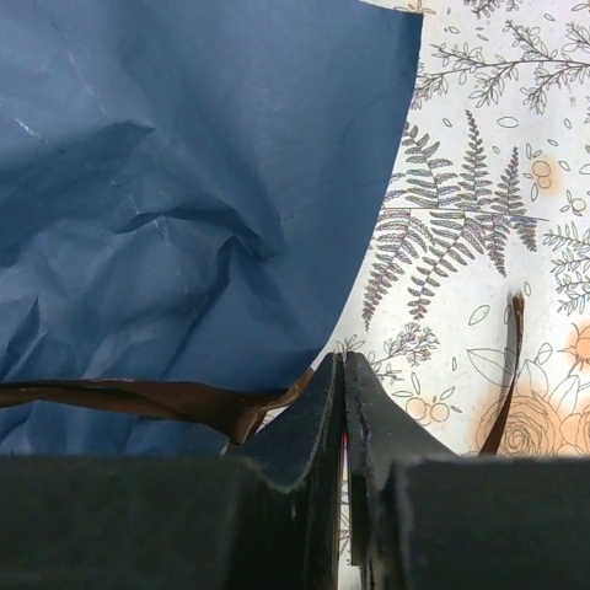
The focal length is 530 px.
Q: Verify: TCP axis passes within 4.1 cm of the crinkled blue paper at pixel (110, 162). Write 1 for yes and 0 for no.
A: 0
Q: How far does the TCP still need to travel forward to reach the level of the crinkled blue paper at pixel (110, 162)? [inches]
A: 1.2 in.
